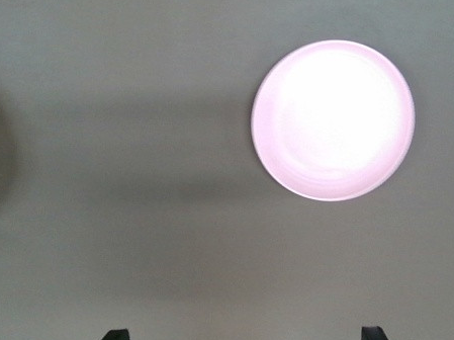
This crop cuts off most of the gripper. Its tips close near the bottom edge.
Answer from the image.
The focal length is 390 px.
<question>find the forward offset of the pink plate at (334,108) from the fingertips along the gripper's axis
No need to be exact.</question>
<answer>34 cm in the pointing direction.</answer>
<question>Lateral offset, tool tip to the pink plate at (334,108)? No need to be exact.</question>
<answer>Just about 9 cm to the right.</answer>
